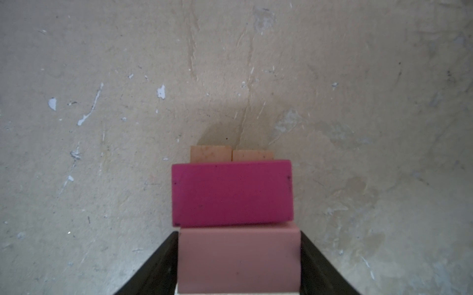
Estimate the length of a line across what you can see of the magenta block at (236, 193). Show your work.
True size ≈ 6.0 cm
Edges: (171, 196), (292, 191)
Size in the image = √((292 - 171)² + (196 - 191)²) = 121 px
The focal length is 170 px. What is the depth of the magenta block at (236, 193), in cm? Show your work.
Depth = focal length · true size / size in the image = 170 · 6.0 / 121 = 8.4 cm
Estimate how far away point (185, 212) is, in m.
0.081
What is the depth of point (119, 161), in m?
0.110
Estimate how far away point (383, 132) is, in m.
0.117
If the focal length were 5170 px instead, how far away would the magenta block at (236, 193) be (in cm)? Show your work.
Depth = focal length · true size / size in the image = 5170 · 6.0 / 121 = 256.4 cm
